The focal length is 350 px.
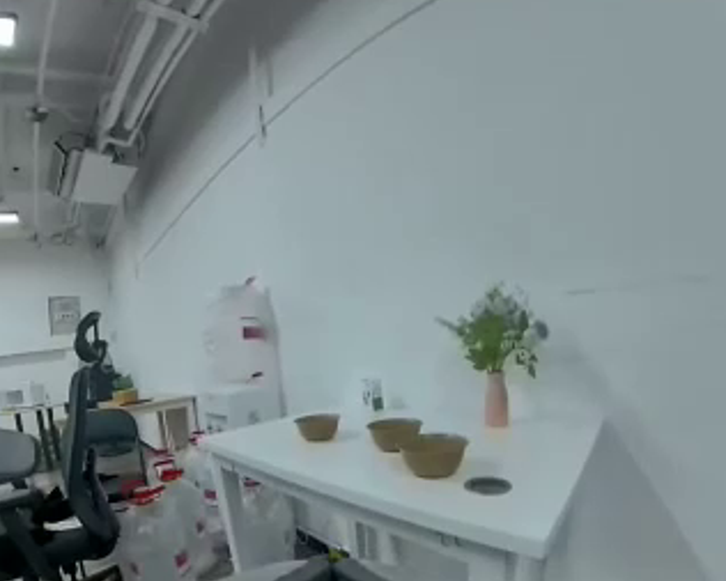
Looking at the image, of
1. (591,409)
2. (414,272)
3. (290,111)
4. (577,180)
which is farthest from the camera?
(290,111)

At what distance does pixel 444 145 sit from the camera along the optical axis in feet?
3.596

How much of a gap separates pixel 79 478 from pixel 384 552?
46.44 inches

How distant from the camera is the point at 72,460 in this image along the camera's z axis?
0.806 m

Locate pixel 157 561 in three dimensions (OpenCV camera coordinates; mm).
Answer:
(-790, 981, 904)

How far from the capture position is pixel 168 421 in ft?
8.751

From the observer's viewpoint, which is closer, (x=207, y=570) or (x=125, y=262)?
(x=207, y=570)

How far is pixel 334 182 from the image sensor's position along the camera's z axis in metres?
1.422

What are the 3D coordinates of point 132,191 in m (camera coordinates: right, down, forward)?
(-2.695, -1.331, 3.791)

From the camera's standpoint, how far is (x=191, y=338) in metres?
2.390

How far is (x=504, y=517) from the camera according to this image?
327mm

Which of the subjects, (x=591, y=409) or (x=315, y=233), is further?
(x=315, y=233)

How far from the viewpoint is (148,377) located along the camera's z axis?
329.0 cm

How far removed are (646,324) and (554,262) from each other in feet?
0.864

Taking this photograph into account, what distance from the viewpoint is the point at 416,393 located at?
108.2 centimetres

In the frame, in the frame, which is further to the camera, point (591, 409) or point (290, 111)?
point (290, 111)

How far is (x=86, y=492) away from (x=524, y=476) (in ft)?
4.305

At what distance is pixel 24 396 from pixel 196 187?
10.891ft

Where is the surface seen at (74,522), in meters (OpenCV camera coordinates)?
(-1.069, 0.775, 0.822)

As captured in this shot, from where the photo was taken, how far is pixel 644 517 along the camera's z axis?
59.1 cm

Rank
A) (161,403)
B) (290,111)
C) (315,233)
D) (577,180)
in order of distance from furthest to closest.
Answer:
(161,403)
(290,111)
(315,233)
(577,180)

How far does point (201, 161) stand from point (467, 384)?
2346 millimetres

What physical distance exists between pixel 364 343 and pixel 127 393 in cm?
222.5
